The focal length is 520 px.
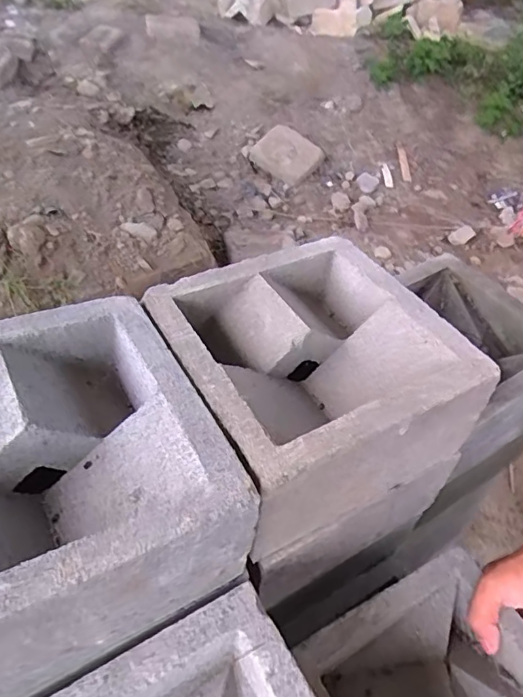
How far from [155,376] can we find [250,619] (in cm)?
16.6

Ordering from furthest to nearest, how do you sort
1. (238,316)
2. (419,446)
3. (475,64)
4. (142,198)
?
1. (475,64)
2. (142,198)
3. (238,316)
4. (419,446)

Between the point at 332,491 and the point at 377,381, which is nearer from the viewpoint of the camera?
the point at 332,491

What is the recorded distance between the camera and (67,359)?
375 mm

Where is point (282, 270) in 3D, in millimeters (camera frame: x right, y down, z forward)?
(18, -68, 446)

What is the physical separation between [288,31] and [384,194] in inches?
36.17

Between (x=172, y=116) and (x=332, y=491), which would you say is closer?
(x=332, y=491)

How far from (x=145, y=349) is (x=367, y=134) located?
189.4cm

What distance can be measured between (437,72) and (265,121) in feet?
2.572

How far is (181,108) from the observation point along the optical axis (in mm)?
1748

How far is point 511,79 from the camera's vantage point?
192.9cm

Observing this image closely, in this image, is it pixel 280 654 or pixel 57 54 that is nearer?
pixel 280 654

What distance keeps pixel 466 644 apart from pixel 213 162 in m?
1.568

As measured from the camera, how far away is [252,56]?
6.468 feet

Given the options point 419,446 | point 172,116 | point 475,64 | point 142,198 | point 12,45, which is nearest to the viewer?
point 419,446

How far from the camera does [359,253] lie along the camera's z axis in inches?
18.10

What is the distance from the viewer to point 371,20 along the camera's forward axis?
87.53 inches

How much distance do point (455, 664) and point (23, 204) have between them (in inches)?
40.66

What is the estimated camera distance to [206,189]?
5.354 feet

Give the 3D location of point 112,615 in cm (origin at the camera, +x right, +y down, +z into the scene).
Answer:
(-8.1, 14.5, 28.2)

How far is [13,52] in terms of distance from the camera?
1.472 meters

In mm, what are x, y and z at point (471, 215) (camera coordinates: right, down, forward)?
(724, -459, 1784)

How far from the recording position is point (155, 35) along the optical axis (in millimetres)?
1886
